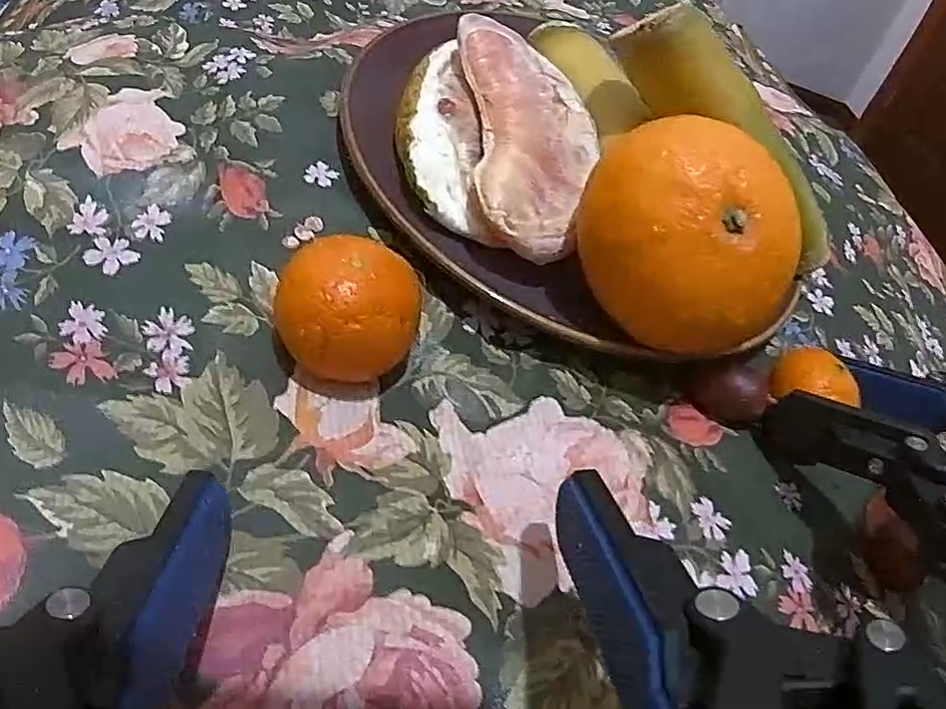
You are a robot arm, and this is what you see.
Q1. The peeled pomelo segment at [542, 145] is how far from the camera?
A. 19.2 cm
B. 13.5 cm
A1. A.

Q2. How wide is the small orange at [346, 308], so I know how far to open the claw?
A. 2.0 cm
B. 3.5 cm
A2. B.

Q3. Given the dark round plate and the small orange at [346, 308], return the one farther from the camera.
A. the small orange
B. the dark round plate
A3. B.

